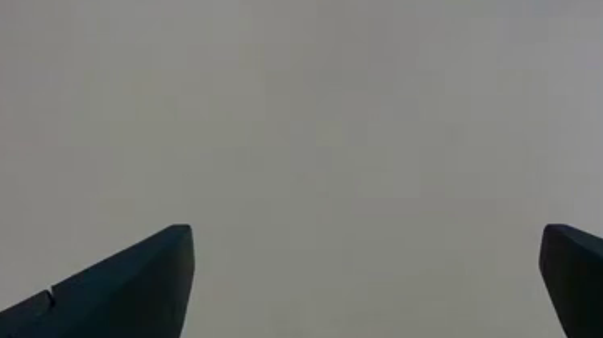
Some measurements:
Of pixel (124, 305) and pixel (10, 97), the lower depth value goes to pixel (124, 305).
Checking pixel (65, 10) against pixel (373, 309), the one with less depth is pixel (373, 309).
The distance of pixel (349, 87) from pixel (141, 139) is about 10.4 cm.
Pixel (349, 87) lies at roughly 26.4 cm from the camera.
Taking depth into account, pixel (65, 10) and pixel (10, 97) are 5.5 cm apart.
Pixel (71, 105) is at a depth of 24.6 cm.
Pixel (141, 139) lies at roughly 24.1 cm from the camera.
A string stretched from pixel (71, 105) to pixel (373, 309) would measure 16.5 cm.
